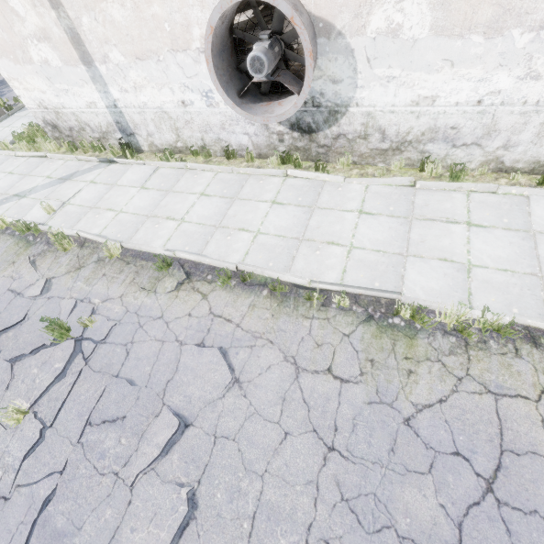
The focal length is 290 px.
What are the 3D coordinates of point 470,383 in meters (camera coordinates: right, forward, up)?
(2.68, 4.03, -1.51)

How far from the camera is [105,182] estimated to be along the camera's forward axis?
345 inches

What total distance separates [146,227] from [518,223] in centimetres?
780

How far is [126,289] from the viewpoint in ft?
19.7

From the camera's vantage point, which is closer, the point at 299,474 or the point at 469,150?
the point at 299,474

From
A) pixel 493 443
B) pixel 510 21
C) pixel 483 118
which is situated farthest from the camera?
pixel 483 118

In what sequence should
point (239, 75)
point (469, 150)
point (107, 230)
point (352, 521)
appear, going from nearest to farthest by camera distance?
point (352, 521) → point (469, 150) → point (239, 75) → point (107, 230)

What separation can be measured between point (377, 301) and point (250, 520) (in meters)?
3.53

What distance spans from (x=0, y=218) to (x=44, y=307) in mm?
3931

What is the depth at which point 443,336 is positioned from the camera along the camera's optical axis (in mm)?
4471

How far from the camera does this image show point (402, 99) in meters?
5.94

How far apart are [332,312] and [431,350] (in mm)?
1529

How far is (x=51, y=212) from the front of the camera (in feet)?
26.6

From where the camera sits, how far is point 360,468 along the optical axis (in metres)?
3.63

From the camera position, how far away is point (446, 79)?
546 cm

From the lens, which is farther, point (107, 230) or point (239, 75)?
point (107, 230)

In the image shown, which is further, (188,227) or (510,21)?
(188,227)

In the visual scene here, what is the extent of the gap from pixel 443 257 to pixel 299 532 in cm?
469

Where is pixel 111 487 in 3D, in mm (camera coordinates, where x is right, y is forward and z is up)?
(-2162, 3869, -2899)

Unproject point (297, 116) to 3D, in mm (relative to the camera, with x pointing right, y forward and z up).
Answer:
(591, 6914, 3623)

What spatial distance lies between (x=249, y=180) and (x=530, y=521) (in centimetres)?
754

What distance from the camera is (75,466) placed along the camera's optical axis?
403 centimetres

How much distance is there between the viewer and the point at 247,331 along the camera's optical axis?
500cm
